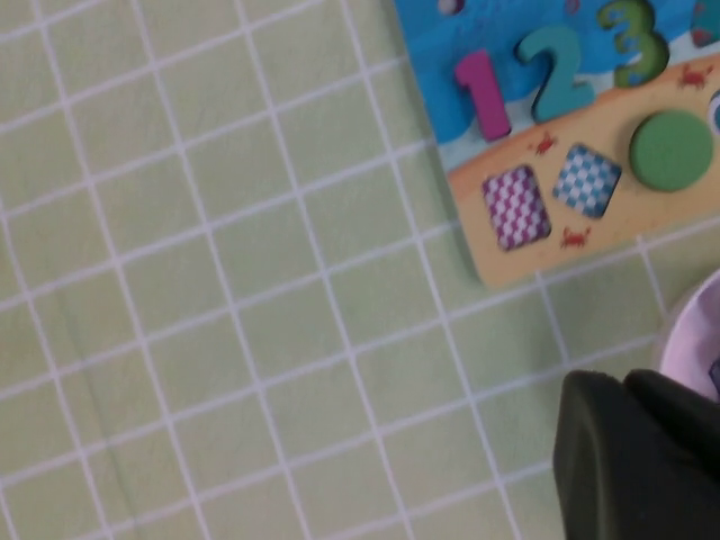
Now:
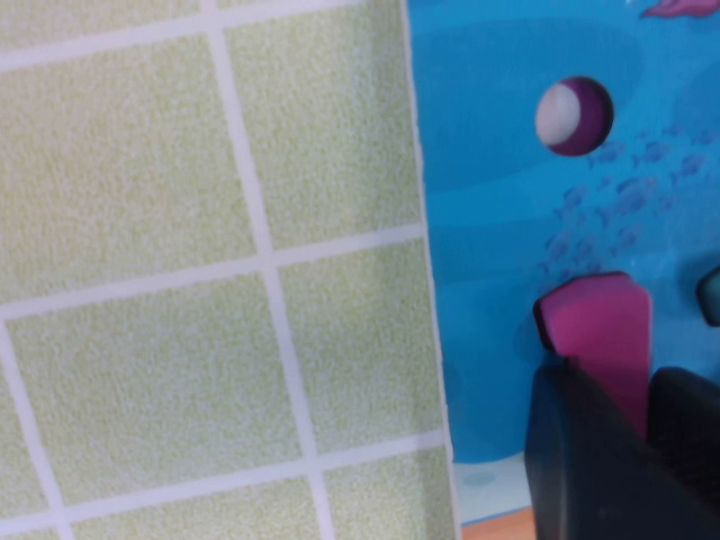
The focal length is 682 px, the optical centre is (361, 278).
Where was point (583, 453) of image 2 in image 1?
on the gripper
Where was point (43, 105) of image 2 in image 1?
[299, 44]
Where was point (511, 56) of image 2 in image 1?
out of view
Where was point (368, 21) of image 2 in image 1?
out of view
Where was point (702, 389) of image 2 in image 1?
on the gripper
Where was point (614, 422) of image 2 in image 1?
on the gripper
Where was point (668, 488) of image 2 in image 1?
on the gripper
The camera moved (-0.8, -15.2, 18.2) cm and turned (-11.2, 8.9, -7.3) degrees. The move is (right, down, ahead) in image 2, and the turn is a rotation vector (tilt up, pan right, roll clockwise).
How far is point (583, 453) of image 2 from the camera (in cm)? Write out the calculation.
In image 1: it moves with the camera, so can't triangulate
Depth ≈ 8.4 cm
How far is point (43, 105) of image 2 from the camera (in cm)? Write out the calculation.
In image 1: (299, 44)
Lens distortion: small
Without the rotation = (299, 44) rotated by (11.2, -8.9, 7.3) degrees = (222, -140)
Disparity in y = -140 − 105 = -245 px
Pixels from centre = -140 − 278 = -418 px
Depth = (focal length × move down − pixels from centre × move ahead) / disparity = (682 × (-15.2) − (-418) × 18.2) / (-245) = (-10366.4 − (-7607.6)) / (-245) = -2758.8 / (-245) = 11.3 cm
